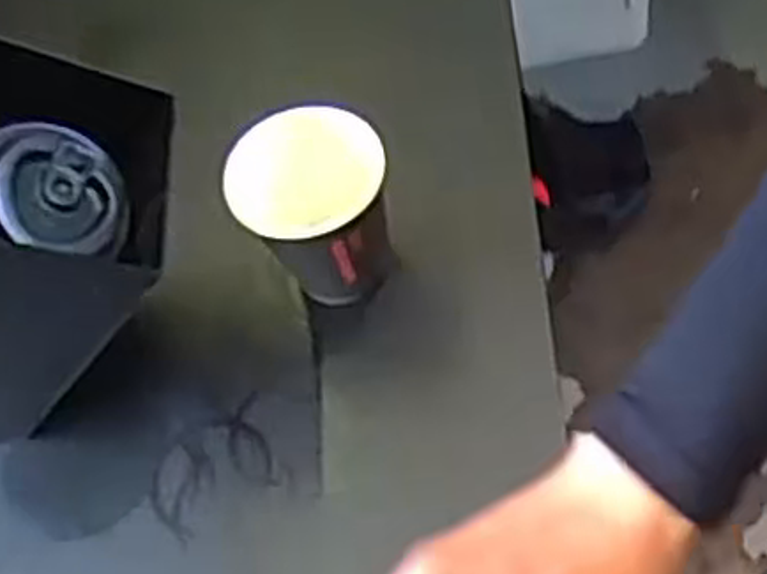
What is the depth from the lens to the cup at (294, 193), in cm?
61.6
